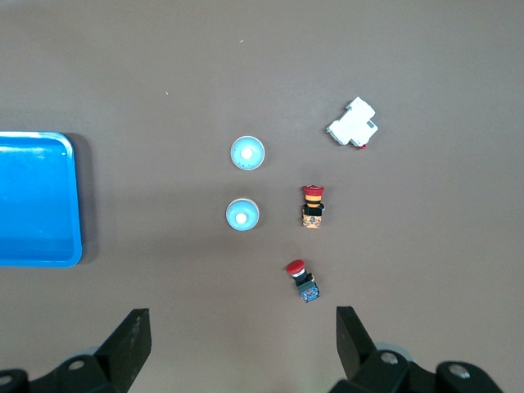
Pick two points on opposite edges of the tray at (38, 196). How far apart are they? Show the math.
Actual size ≈ 26.3 cm
Edge pixels: (40, 132), (40, 266)
Size in pixels = 266 - 132 = 134 px
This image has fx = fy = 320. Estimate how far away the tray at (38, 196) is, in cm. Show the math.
Depth = focal length · actual size / size in pixels = 320 · 26.3 / 134 = 62.8 cm
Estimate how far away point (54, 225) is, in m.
0.63
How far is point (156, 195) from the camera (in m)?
0.62
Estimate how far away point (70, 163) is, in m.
0.58
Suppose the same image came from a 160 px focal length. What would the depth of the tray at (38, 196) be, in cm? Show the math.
Depth = focal length · actual size / size in pixels = 160 · 26.3 / 134 = 31.4 cm
